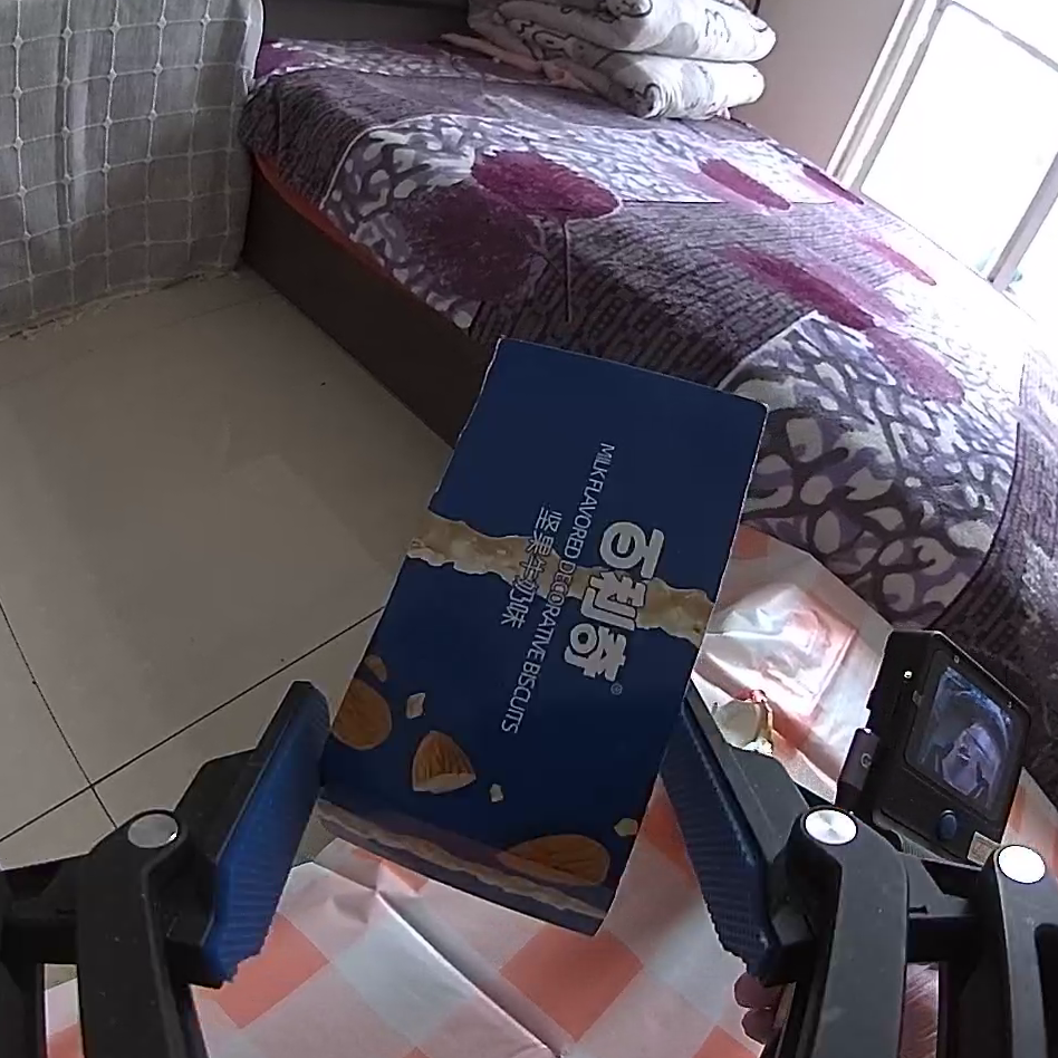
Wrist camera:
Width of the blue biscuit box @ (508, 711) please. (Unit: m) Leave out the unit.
0.051

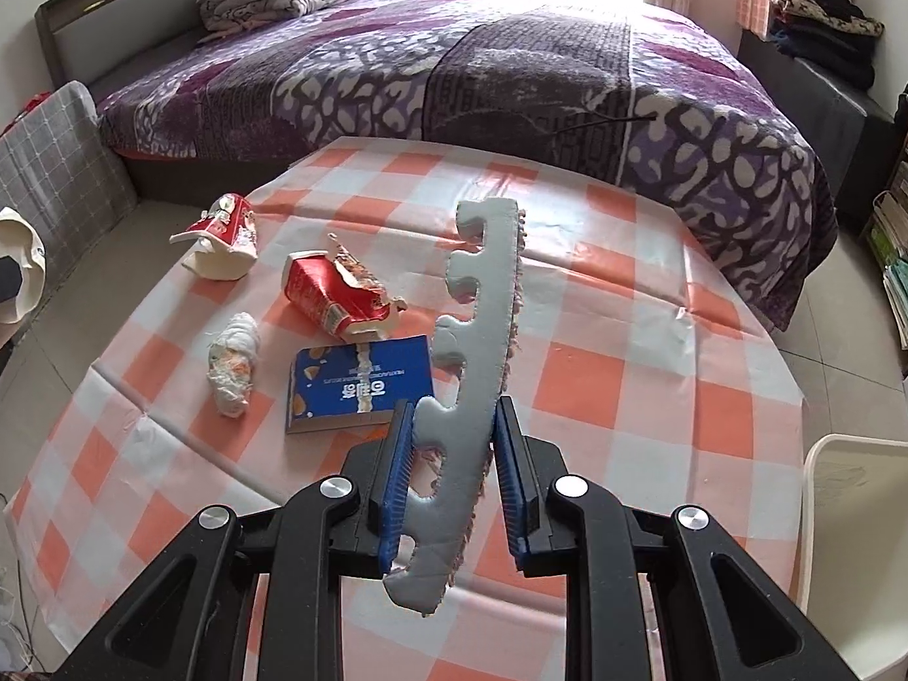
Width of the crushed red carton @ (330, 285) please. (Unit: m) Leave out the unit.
0.054

